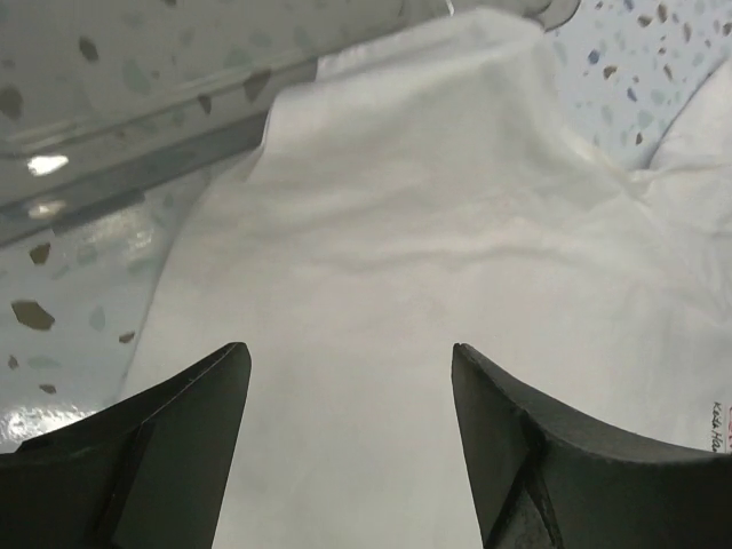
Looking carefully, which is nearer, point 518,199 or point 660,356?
point 518,199

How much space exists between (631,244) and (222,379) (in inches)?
16.40

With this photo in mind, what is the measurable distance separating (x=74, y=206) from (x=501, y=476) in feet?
0.84

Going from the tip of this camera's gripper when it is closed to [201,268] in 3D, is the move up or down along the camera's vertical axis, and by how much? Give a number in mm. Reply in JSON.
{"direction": "up", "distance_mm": 30}

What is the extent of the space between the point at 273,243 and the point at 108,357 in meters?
0.11

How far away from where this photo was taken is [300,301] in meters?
0.29

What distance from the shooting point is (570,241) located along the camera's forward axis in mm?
386

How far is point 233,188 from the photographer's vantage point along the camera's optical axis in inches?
10.89

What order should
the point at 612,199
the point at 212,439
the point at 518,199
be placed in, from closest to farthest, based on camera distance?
the point at 212,439 < the point at 518,199 < the point at 612,199

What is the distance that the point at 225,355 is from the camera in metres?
0.13

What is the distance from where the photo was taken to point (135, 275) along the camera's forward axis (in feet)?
0.83

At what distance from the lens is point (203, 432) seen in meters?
0.11

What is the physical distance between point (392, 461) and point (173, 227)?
212 millimetres

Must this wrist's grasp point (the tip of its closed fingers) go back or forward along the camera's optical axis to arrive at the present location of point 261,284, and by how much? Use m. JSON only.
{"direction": "forward", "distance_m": 0.132}

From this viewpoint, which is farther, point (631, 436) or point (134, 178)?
point (134, 178)

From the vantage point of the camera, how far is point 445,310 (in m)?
0.33

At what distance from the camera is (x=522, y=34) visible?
0.800 feet

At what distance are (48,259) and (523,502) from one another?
0.854ft

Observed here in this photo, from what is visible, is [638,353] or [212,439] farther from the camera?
[638,353]

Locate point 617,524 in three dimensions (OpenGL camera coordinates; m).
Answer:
(0.031, -0.031, -0.056)

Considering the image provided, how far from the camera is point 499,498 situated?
9.5 cm

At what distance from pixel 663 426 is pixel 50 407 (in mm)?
497

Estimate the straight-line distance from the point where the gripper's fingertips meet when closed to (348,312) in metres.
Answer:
0.15

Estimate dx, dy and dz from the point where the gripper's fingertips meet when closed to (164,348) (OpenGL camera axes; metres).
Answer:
(-0.113, -0.016, -0.109)

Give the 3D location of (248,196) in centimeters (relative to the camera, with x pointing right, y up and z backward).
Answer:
(-7.8, 5.2, -28.0)

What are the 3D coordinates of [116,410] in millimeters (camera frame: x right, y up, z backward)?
(-52, -26, -88)

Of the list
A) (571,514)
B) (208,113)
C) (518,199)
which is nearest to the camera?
(571,514)
